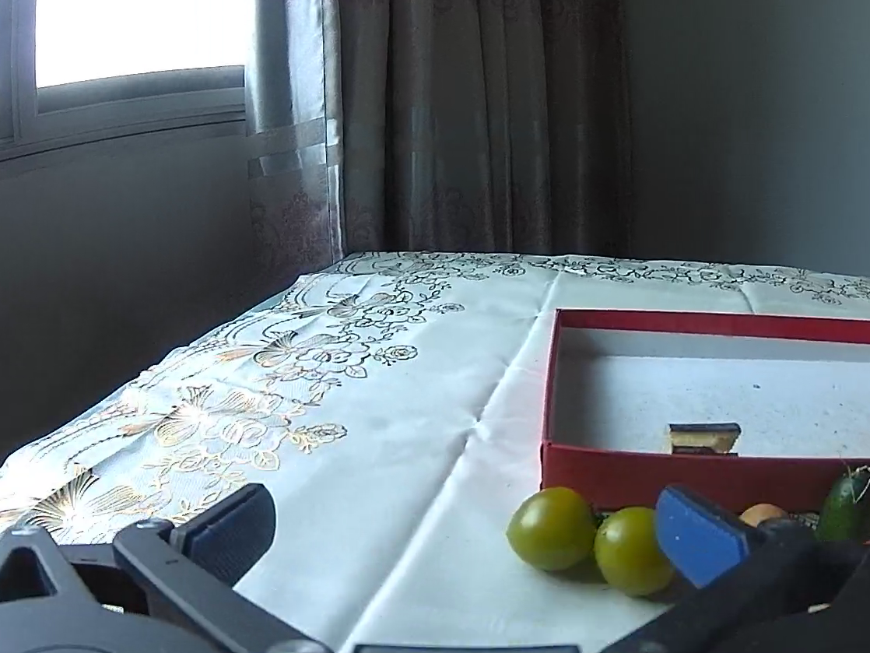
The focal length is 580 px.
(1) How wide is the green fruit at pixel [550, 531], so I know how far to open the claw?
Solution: Approx. 3.4 cm.
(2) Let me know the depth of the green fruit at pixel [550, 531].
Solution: Approx. 21.3 cm.
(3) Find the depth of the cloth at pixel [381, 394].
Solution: Approx. 37.9 cm.
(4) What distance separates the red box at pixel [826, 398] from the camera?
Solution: Approx. 33.7 cm.
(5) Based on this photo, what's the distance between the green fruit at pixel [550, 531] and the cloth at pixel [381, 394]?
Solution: Approx. 19.2 cm.
